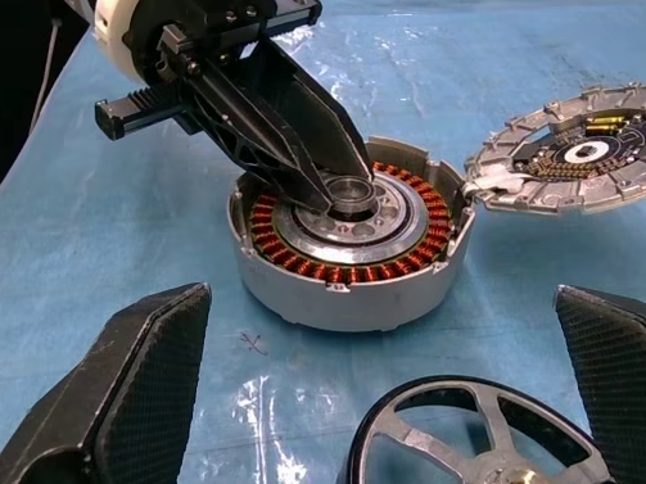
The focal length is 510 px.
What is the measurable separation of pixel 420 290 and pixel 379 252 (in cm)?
2.0

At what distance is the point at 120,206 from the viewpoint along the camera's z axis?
249 mm

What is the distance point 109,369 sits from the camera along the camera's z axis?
0.213ft

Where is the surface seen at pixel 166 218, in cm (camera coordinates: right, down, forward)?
(-7.4, -1.1, 24.0)

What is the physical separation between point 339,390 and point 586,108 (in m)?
0.158

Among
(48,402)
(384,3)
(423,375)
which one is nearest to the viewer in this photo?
(48,402)

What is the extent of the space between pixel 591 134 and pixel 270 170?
132mm

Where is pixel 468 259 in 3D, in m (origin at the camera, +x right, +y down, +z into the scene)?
(0.063, 0.008, 0.218)

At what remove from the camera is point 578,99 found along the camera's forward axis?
22.3cm

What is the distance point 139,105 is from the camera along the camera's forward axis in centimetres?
18.8

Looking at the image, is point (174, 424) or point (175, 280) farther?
point (175, 280)

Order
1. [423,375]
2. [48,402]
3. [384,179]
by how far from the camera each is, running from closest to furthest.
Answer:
[48,402] < [423,375] < [384,179]

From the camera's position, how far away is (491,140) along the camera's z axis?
0.738ft

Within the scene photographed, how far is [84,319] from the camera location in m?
0.196

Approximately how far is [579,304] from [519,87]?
285 millimetres

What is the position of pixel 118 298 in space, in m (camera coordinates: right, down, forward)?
(-0.083, 0.023, 0.204)

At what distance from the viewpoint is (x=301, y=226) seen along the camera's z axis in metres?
0.187

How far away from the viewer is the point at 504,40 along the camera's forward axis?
40.0 cm

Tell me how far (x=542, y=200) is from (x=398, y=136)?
13.1cm

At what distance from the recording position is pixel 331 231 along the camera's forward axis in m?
0.184

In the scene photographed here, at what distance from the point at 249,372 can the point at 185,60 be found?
0.113 meters

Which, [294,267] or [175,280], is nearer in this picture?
[294,267]

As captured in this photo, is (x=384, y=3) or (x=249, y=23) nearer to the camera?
(x=249, y=23)
